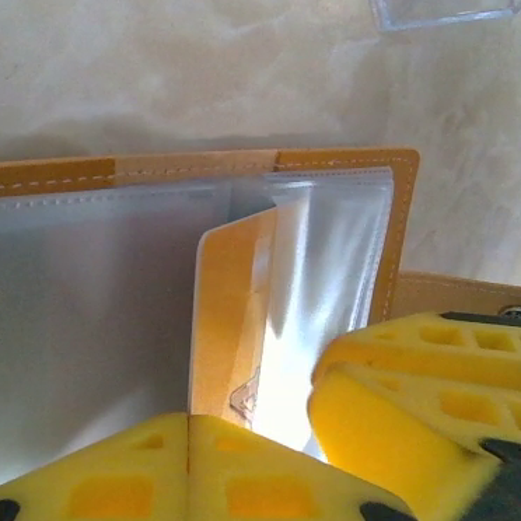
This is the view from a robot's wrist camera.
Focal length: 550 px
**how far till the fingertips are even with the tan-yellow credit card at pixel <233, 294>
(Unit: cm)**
About 2.9 cm.

